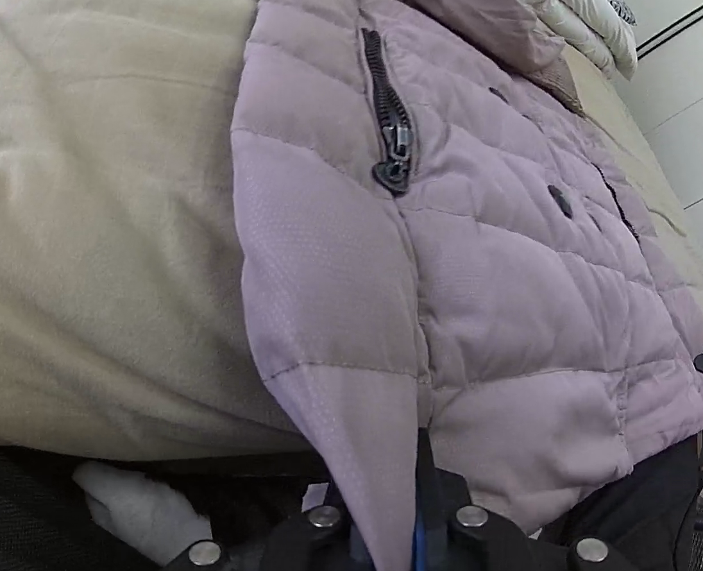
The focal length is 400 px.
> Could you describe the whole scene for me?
A lilac quilted jacket with dark zips and snaps is spread over a soft beige surface that looks like a bed. Its lower corner comes down to a black gripper at the bottom of the view. White bedding and a pale panelled surface show at the upper right.
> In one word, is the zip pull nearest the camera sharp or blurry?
Sharp
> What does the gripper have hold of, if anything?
It appears to be gripping a corner of the lilac quilted jacket.
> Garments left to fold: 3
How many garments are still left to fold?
3 garments
> So which is further, the spot at <362, 90> or the spot at <376, 278>?
the spot at <362, 90>
> Depth of the spot at <480, 142> from the viewer (cm)?
around 22.6cm
> How much more distant from the viewpoint is the spot at <647, 70> than the lilac quilted jacket near <490, 252> (cm)?
around 128.7cm
